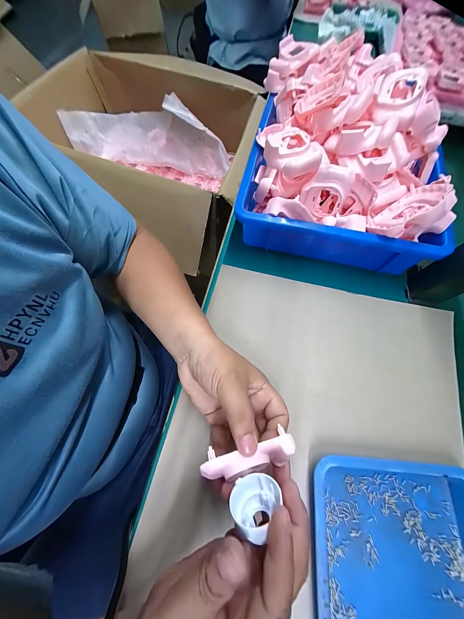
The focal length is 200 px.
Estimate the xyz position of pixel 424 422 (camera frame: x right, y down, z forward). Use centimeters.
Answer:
(24.3, 14.4, 24.8)

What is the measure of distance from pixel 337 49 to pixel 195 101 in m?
0.51

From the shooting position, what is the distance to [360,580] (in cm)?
19.1

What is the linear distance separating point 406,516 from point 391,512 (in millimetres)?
16

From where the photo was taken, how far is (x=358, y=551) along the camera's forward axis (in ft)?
0.65

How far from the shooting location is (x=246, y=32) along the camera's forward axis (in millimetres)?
813

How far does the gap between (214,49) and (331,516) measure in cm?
139.8

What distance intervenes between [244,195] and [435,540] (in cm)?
45.7

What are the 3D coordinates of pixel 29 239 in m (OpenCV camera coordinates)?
(-0.144, -0.049, 0.151)

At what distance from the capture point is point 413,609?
182 mm

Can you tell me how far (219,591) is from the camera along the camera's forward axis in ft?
0.37

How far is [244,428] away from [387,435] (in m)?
0.21

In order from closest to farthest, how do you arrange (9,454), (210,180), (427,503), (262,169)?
(9,454)
(427,503)
(262,169)
(210,180)

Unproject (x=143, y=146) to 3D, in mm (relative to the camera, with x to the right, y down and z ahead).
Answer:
(-309, -579, 755)

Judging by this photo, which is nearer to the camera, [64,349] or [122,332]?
[64,349]

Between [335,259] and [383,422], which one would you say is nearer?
[383,422]

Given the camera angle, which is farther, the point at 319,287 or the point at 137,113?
the point at 137,113

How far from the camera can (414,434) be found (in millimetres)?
243

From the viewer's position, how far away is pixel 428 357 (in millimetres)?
279

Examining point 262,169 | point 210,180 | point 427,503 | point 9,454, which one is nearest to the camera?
point 9,454

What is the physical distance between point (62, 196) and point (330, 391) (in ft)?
1.15

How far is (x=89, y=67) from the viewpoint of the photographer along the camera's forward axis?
0.73 m

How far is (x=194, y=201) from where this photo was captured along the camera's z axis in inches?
17.26
